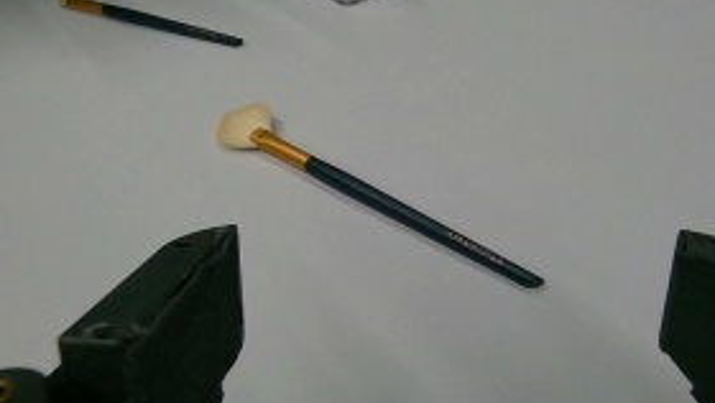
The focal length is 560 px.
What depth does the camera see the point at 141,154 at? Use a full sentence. In this image, the depth of the point at 141,154 is roughly 26.6cm.
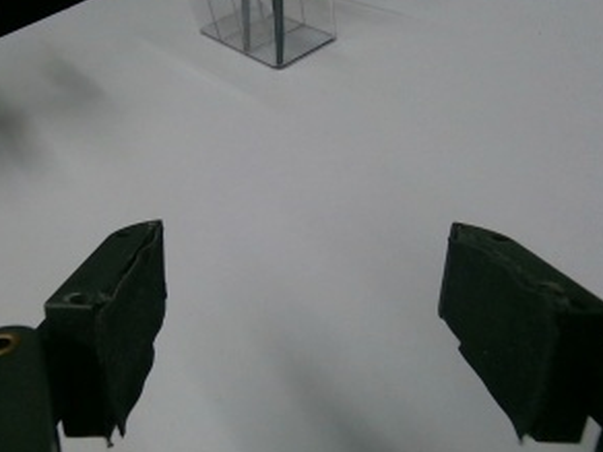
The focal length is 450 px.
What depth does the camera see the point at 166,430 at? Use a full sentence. In this image, the depth of the point at 166,430 is roughly 16.1cm.
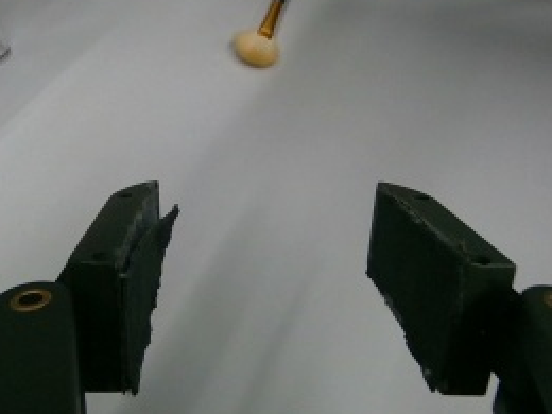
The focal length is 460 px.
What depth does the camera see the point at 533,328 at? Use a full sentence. In this image, the depth of the point at 533,328 is roughly 6.7cm.
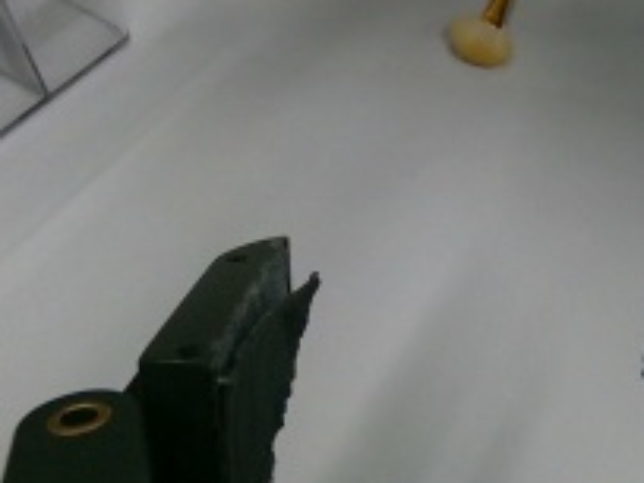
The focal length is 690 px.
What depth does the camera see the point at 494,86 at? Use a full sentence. In this image, the depth of the point at 494,86 is roughly 26.0cm.
